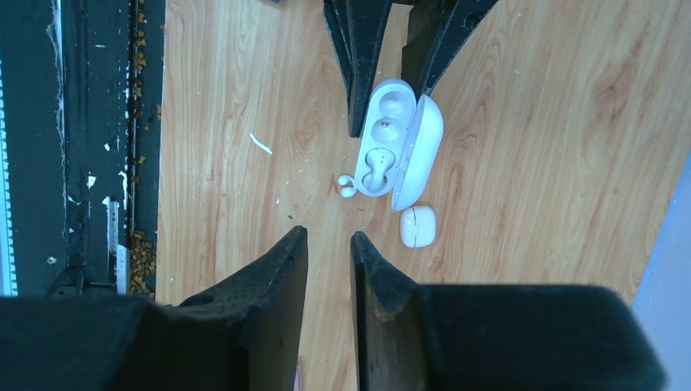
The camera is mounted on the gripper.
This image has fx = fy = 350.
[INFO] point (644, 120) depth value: 47.5 cm.
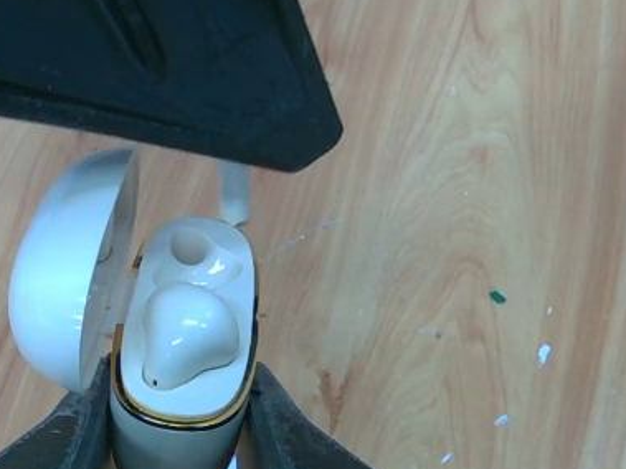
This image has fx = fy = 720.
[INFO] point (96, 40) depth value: 10.0 cm.
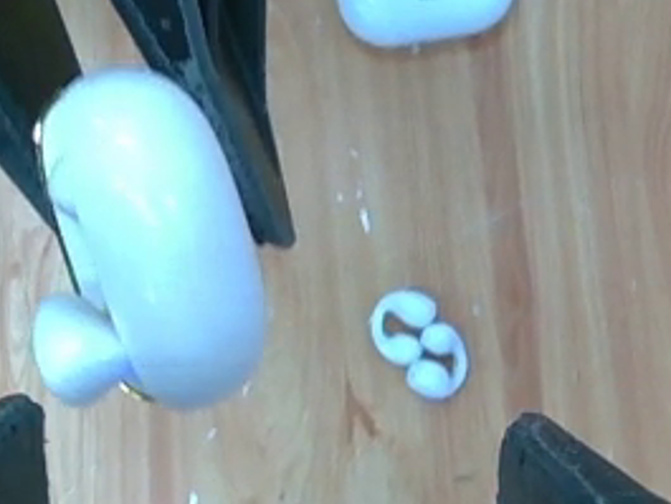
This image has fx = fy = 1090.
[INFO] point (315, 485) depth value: 41.3 cm.
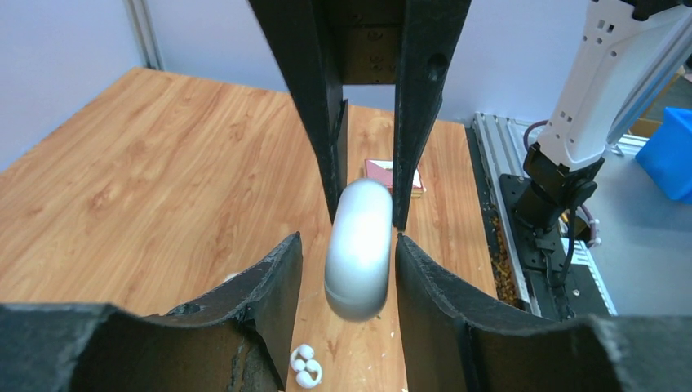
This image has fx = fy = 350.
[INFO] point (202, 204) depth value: 50.4 cm.
